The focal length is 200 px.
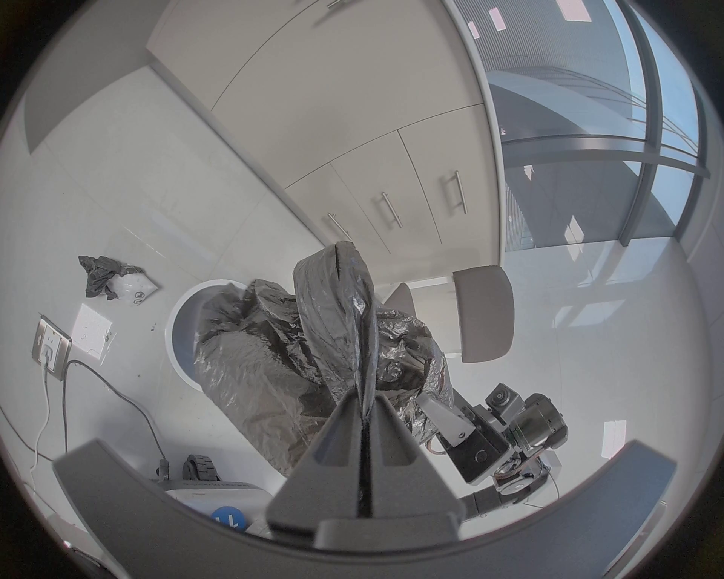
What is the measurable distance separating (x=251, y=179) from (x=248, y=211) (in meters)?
0.139

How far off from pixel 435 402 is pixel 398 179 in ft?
1.884

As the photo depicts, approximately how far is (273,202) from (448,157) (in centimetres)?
66.4

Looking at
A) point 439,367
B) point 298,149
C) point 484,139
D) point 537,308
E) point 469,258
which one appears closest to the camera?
point 439,367

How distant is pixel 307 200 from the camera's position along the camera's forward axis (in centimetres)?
66.8

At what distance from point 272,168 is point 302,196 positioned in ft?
0.485

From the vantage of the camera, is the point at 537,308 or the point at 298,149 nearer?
the point at 298,149

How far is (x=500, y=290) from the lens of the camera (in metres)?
0.578

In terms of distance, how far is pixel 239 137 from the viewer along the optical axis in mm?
456

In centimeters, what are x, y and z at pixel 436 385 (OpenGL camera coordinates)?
(6.4, -8.2, -15.0)

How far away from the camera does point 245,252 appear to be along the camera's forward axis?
61.7 cm

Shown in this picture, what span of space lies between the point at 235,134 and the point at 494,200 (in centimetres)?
83.8

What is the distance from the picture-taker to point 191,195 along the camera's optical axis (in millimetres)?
446

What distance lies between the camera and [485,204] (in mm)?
516

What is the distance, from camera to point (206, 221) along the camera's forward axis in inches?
19.47

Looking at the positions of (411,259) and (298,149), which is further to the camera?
(411,259)

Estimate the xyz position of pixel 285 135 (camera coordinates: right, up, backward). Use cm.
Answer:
(-22.4, 45.0, -45.2)

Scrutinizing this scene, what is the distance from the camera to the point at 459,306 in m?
0.667

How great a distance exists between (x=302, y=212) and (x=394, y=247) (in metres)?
0.425

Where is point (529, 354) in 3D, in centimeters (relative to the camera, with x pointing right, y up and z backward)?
(104.3, -40.1, -94.2)

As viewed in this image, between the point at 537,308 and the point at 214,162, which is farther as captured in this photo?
the point at 537,308

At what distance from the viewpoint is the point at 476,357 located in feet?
2.257

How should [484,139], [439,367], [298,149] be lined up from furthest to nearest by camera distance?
[298,149] > [484,139] > [439,367]
